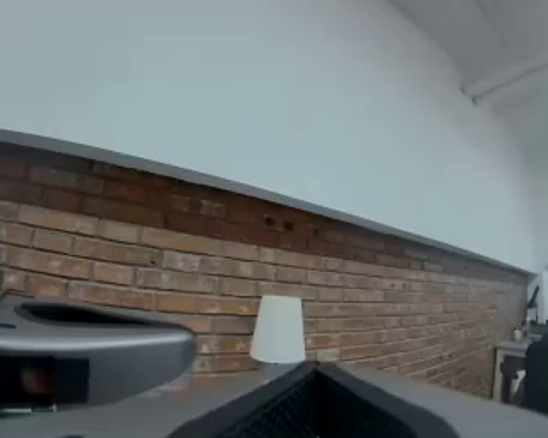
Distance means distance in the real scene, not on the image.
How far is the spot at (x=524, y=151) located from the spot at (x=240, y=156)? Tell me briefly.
Approximately 142.2 in.
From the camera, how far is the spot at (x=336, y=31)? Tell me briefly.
Estimated at 41.7 in.
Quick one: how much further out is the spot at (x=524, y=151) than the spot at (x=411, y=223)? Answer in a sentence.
Depth difference is 50.7 in.
